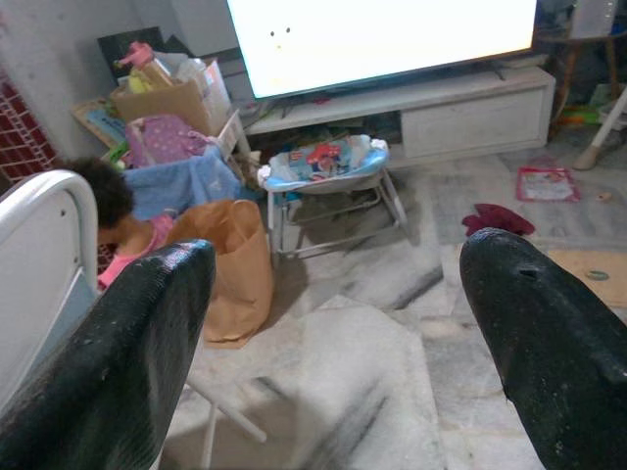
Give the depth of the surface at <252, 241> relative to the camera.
38.3 inches

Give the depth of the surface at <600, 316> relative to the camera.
2.6 inches

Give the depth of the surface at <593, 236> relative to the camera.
46.1 inches

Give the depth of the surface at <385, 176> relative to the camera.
48.1 inches

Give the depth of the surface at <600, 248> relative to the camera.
44.3 inches

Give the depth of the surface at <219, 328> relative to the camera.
43.2 inches

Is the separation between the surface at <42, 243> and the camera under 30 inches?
yes

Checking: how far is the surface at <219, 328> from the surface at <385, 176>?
25.9 inches

